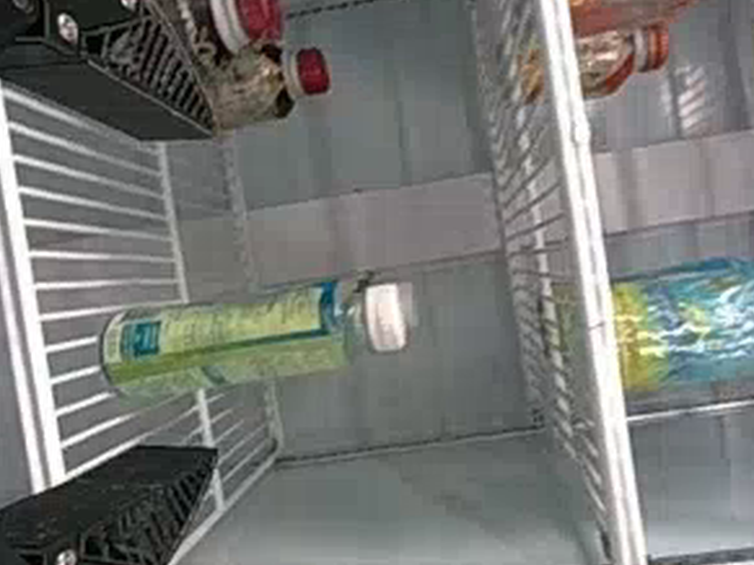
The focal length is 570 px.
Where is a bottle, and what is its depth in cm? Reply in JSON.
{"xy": [177, 351], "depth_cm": 32.5}
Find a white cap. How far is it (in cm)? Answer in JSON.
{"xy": [387, 299], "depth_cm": 33.3}
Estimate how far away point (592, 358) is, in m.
0.264
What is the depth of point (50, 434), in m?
0.277
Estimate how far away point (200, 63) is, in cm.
33.3
